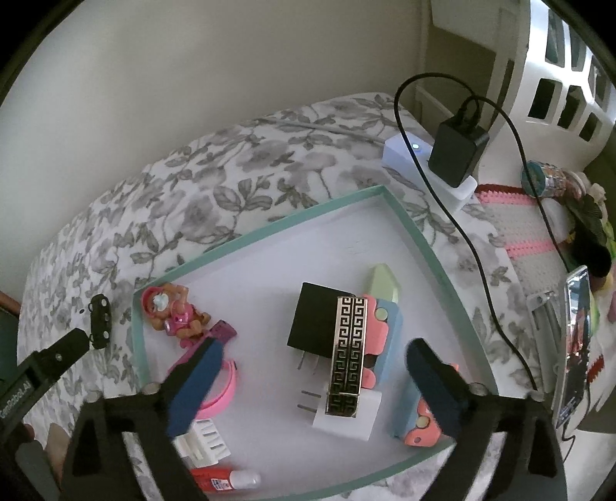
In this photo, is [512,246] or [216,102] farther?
[216,102]

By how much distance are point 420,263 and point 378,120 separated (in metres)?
0.249

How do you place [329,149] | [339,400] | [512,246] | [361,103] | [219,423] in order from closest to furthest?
1. [339,400]
2. [219,423]
3. [512,246]
4. [329,149]
5. [361,103]

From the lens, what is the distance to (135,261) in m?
0.258

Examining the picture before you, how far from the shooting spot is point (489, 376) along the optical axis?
136 mm

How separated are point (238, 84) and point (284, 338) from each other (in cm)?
43.0

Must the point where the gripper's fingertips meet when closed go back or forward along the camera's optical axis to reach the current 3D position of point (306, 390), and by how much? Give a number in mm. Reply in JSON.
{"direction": "forward", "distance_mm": 47}

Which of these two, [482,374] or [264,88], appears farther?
[264,88]

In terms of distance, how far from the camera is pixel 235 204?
266 millimetres

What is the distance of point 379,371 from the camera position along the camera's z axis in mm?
159

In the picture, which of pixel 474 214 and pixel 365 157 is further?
pixel 365 157

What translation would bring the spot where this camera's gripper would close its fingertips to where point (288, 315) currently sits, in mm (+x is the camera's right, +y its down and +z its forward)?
(-22, 2, 74)

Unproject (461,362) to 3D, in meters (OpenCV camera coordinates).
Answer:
(0.128, 0.078, 0.165)

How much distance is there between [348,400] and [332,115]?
38.1cm

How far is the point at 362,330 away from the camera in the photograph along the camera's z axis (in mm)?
147

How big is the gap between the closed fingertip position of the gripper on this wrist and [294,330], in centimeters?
4.5

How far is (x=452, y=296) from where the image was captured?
170mm

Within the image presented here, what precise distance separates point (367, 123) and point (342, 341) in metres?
0.319

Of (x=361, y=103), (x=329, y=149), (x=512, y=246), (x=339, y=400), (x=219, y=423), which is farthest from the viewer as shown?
(x=361, y=103)

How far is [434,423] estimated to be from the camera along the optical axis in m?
0.133

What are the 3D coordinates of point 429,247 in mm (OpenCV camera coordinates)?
(99, -20, 181)

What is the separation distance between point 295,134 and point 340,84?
7.30 inches

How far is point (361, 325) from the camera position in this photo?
0.149 metres

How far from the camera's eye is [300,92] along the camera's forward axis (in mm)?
358

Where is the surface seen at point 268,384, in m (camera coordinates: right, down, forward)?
(-0.037, 0.095, 0.182)

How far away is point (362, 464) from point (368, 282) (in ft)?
0.525

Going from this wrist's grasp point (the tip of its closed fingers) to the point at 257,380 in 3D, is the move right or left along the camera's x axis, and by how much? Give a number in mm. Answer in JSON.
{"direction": "left", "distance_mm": 48}
